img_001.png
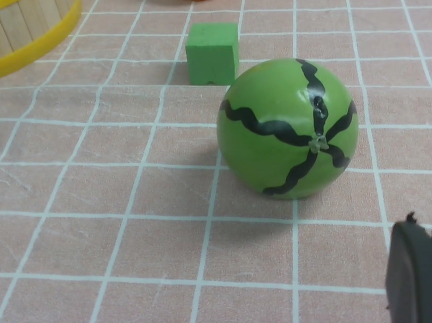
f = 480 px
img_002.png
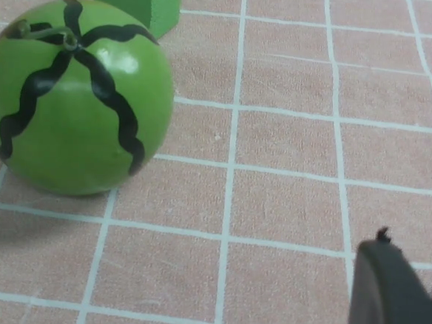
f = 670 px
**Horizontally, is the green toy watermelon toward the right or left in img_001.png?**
right

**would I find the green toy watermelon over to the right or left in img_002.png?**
left

